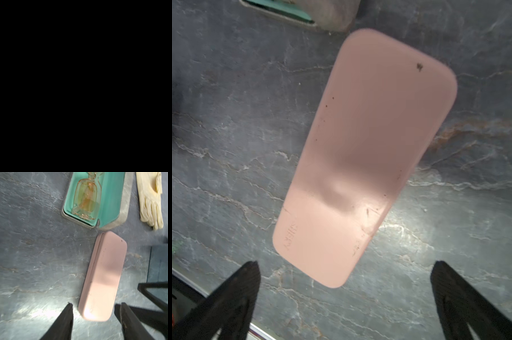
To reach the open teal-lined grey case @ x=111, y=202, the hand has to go right.
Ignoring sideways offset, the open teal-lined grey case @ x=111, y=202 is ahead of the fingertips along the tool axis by 11.5 centimeters.
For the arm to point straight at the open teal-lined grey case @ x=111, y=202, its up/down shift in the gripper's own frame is 8.9 centimeters up.
